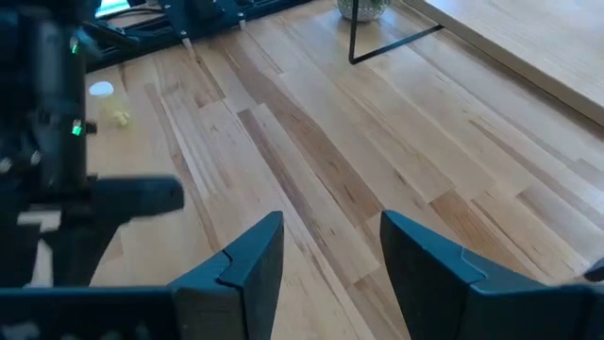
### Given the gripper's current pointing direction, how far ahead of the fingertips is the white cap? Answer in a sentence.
The along-axis distance from the fingertips to the white cap works out to 29.8 centimeters.

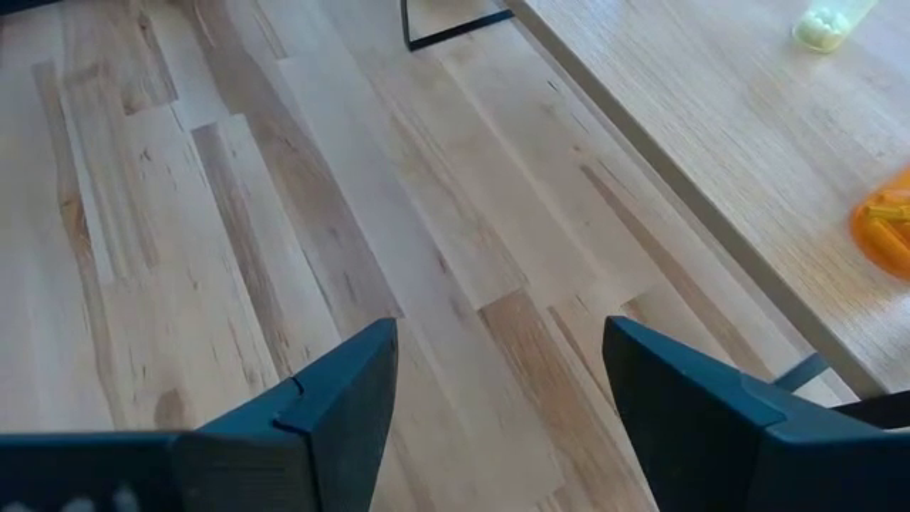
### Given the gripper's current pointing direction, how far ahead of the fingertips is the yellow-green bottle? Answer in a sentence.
The along-axis distance from the fingertips to the yellow-green bottle works out to 15.2 centimeters.

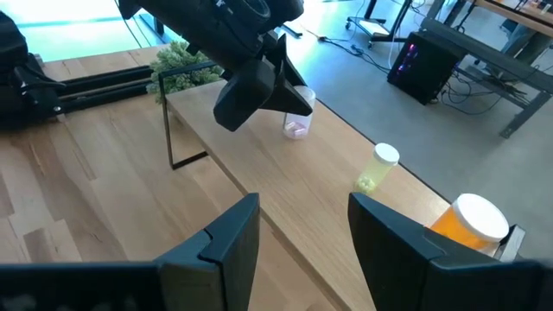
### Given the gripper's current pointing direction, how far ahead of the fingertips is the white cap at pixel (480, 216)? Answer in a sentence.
The along-axis distance from the fingertips to the white cap at pixel (480, 216) works out to 11.1 centimeters.

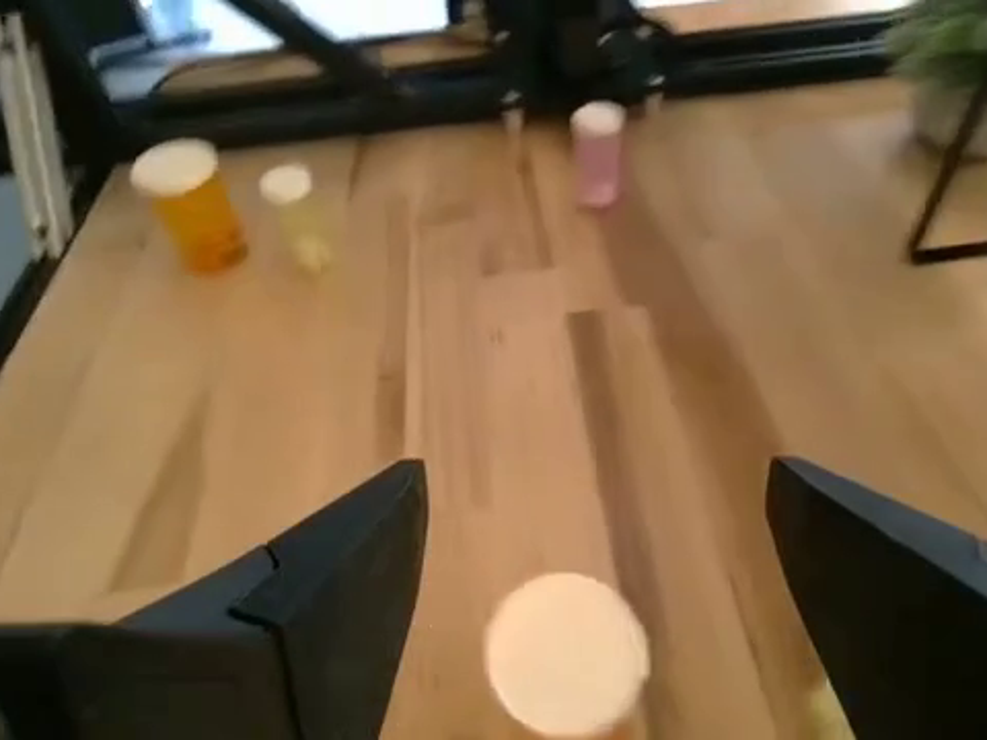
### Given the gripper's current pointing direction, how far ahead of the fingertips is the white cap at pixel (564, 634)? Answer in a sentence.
The along-axis distance from the fingertips to the white cap at pixel (564, 634) works out to 5.8 centimeters.

